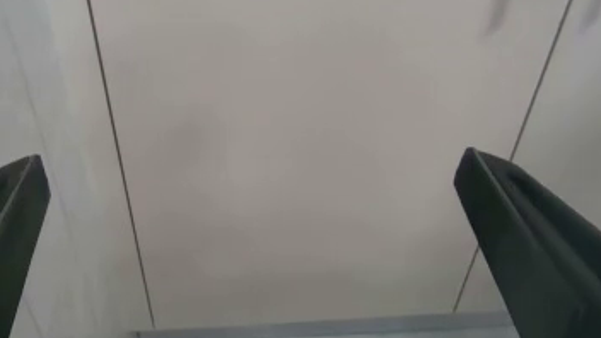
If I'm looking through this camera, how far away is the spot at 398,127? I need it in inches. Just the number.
25.2
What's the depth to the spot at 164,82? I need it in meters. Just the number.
0.567
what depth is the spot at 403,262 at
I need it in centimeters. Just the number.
78.7
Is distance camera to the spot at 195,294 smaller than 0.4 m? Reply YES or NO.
NO
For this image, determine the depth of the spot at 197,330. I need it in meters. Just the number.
0.825
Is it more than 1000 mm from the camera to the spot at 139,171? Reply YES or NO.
NO
